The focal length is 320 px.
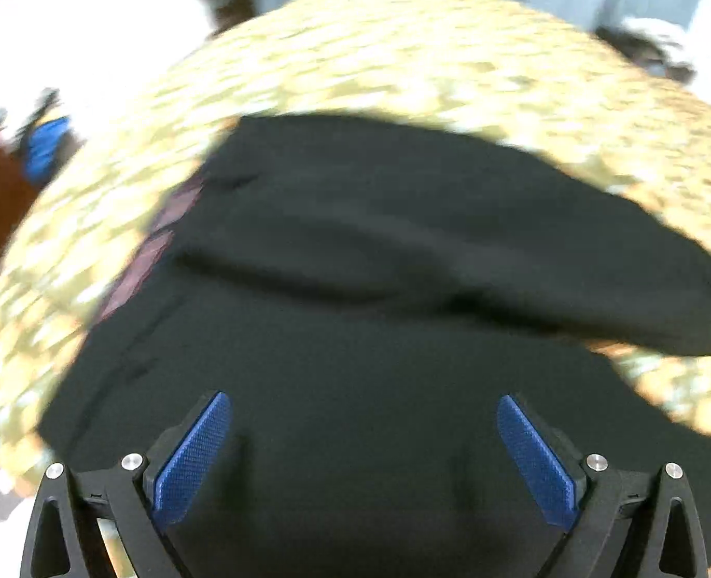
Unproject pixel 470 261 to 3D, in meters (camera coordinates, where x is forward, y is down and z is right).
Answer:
(0.177, -0.016, 0.066)

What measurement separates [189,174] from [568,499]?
312 mm

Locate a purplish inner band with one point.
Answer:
(146,259)

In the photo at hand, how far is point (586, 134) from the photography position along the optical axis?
316 millimetres

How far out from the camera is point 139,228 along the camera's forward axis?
0.212 m

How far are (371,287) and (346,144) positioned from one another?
14.0cm

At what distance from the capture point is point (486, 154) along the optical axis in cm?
25.4

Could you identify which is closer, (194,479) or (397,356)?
(194,479)

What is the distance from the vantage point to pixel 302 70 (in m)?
0.337

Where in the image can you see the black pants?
(366, 363)

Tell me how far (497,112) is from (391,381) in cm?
32.1

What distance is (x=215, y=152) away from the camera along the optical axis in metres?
0.241

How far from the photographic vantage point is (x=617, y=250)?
20.9cm

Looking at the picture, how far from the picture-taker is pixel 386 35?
42.2cm

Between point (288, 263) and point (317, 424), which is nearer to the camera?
point (317, 424)

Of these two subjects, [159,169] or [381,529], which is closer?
[381,529]

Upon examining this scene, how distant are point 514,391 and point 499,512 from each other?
2.63 inches

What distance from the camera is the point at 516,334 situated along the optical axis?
164mm

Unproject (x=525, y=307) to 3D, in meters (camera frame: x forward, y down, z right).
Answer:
(0.167, 0.010, 0.099)
